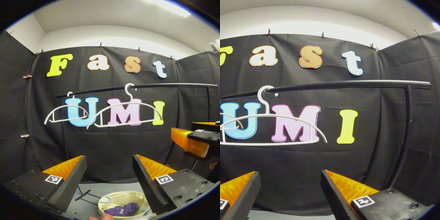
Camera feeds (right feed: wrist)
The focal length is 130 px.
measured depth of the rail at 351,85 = 27.2 cm
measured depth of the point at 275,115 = 32.5 cm
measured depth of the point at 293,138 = 81.8 cm
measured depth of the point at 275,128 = 78.7 cm
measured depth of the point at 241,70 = 74.0 cm
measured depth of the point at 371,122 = 106.0 cm
